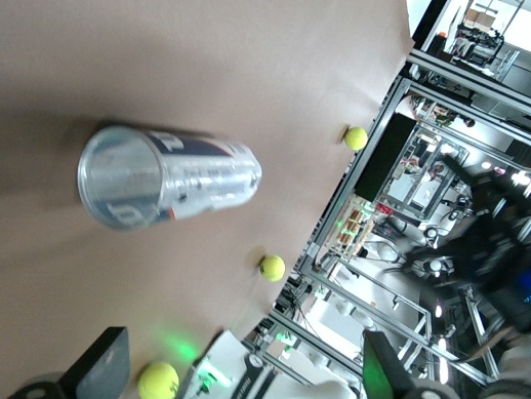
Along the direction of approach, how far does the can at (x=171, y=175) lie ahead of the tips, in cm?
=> 13.9
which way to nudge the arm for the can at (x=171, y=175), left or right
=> left
